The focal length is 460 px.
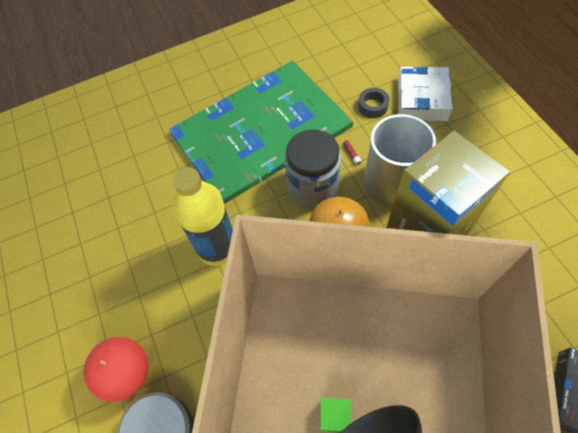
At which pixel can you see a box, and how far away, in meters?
(446, 188), 0.463 meters

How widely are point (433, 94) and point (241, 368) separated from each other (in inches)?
19.77

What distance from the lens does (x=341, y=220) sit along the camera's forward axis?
0.59 meters

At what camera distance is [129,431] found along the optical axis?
1.720 feet

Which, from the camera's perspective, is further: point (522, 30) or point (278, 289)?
point (522, 30)

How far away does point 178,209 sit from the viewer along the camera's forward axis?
0.53 metres

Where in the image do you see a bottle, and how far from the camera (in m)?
[202,216], 0.533 m

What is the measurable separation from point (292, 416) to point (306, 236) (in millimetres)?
222

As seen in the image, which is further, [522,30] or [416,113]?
[522,30]

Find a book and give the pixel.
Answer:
(256, 129)

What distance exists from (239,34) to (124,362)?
0.62 meters

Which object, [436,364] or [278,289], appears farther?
[278,289]

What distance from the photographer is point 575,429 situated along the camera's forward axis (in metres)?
0.52

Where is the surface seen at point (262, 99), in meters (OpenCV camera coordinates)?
(-0.044, -0.196, 0.772)

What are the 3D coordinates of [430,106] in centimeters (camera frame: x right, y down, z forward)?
(21.7, -17.0, 72.7)

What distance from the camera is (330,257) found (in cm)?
55.2

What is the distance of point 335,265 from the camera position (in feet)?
1.88

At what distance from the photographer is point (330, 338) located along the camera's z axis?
59.6 centimetres

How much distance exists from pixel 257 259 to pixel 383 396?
223mm

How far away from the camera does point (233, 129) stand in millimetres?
746
